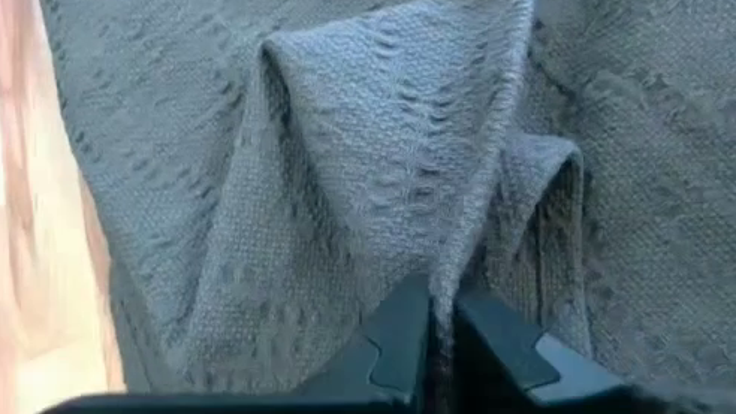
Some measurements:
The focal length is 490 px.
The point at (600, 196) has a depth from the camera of 118 millimetres.
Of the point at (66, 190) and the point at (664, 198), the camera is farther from the point at (66, 190).
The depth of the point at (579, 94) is 128 millimetres.
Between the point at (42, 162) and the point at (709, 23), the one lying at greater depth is the point at (42, 162).
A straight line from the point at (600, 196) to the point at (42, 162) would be 245 millimetres long.
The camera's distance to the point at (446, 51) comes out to 128 millimetres.
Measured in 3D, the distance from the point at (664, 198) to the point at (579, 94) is 35 millimetres.
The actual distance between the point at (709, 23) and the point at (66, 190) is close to 253 millimetres.
